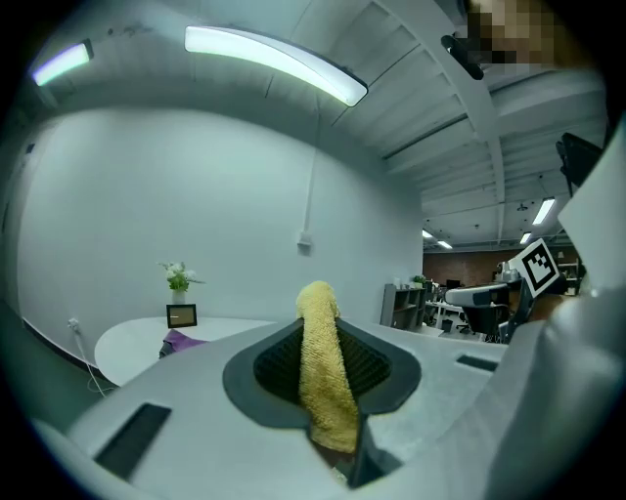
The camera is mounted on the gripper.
Operator: The cloth at (323,376) or the spot at (227,248), which one's closer?
A. the spot at (227,248)
B. the cloth at (323,376)
Robot: B
Operator: From where the camera stands, is the spot at (246,298) or the spot at (302,206) closer?
A. the spot at (246,298)
B. the spot at (302,206)
Robot: A
Operator: Need to know the nearer one: the spot at (286,191) or the spot at (416,283).
A. the spot at (416,283)
B. the spot at (286,191)
Robot: B
Operator: the camera and the spot at (396,200) less than 90 cm apart?
A. No
B. Yes
Robot: A
Operator: At what distance from the camera does the spot at (406,146) appear?
A. 135.0 cm
B. 52.0 cm
C. 83.8 cm
Robot: A
Operator: What's the as-the-crow-flies distance from the spot at (286,191) to the cloth at (323,376)?
A. 107.6 cm
B. 205.1 cm
Robot: A
